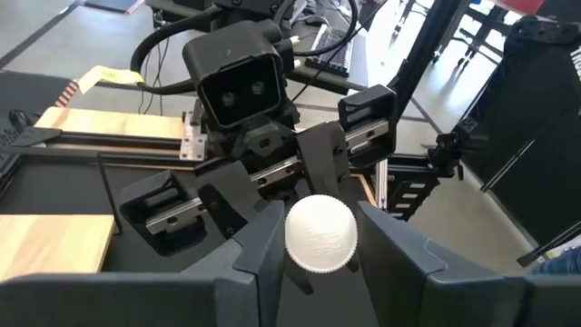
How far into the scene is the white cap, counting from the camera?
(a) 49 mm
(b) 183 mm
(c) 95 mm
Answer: c
